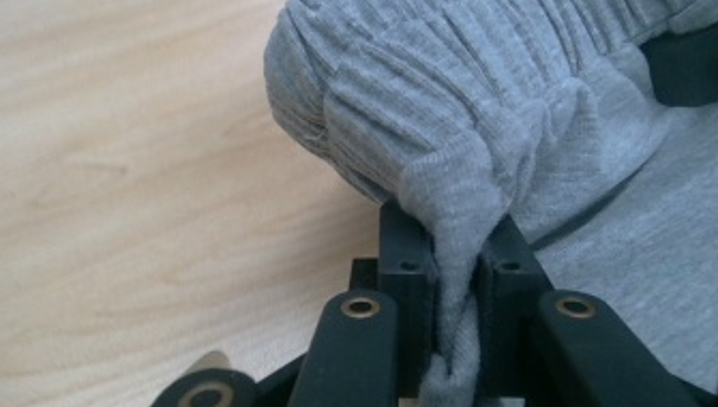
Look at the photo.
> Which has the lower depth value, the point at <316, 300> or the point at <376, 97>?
the point at <376, 97>
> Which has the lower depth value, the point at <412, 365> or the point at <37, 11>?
the point at <412, 365>
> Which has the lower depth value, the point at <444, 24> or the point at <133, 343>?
the point at <444, 24>
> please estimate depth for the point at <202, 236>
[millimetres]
about 166mm
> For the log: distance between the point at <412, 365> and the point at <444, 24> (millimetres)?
about 65mm
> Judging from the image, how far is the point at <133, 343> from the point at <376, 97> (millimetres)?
about 112mm
